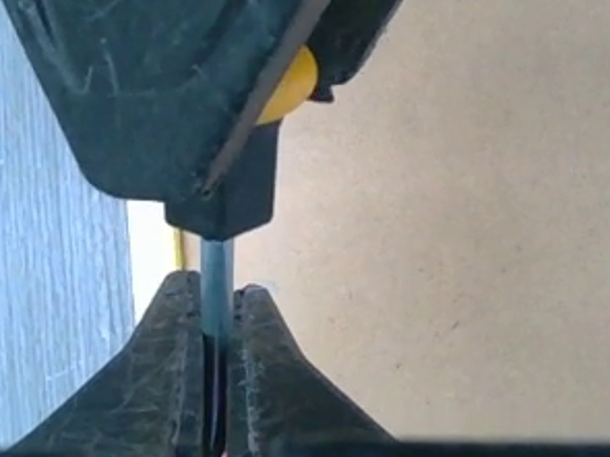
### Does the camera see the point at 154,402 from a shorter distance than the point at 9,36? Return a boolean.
True

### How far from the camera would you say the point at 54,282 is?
30.9 cm.

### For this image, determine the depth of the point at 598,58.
28.3 cm.

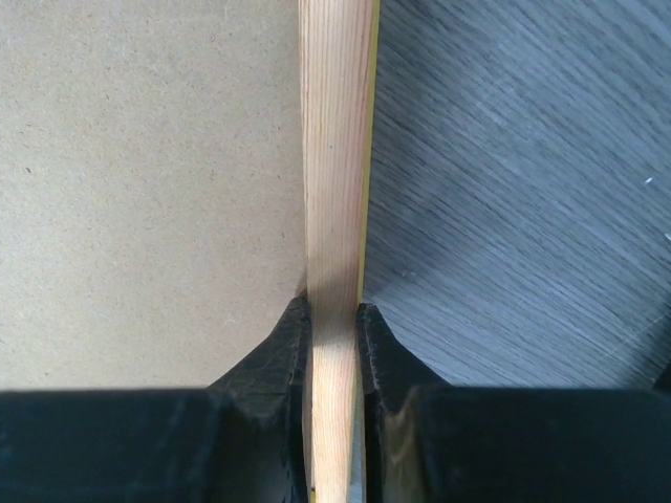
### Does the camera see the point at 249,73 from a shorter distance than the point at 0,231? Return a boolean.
True

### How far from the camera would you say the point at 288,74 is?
10.7 cm.

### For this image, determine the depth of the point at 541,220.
13.0 cm.

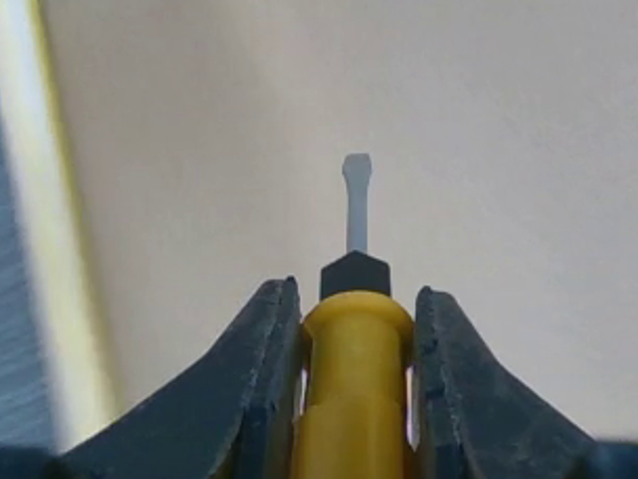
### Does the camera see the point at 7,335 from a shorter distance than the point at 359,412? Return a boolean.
False

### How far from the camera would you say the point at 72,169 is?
29.7 cm.

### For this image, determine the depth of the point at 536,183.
29.4 cm.

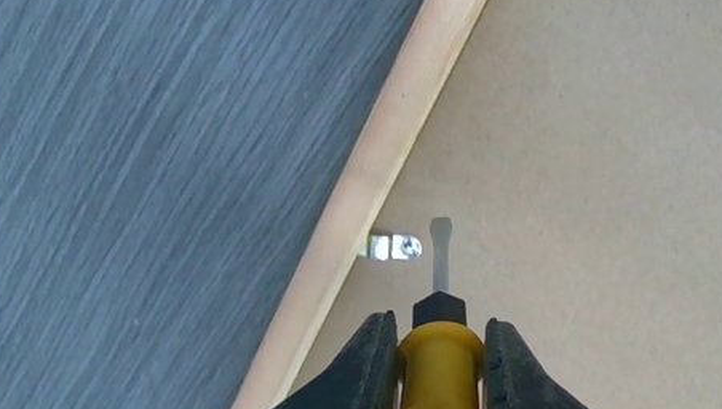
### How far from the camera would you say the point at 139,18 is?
22.5 cm.

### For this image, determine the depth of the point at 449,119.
20.6 cm.

